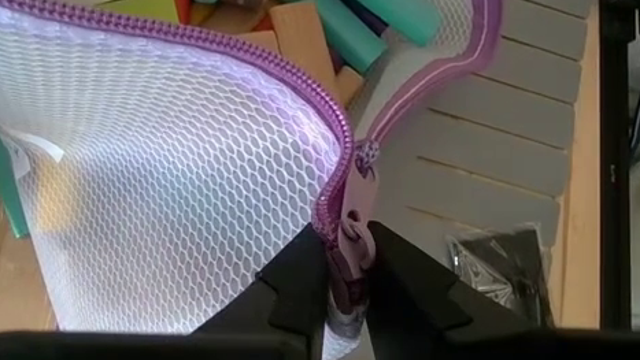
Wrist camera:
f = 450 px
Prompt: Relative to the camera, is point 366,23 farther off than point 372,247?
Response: yes

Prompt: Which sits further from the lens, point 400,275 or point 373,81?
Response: point 373,81

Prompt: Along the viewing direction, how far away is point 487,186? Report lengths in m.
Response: about 0.291 m

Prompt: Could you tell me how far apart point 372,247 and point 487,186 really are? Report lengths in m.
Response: about 0.221 m

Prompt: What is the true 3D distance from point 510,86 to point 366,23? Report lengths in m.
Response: about 0.109 m

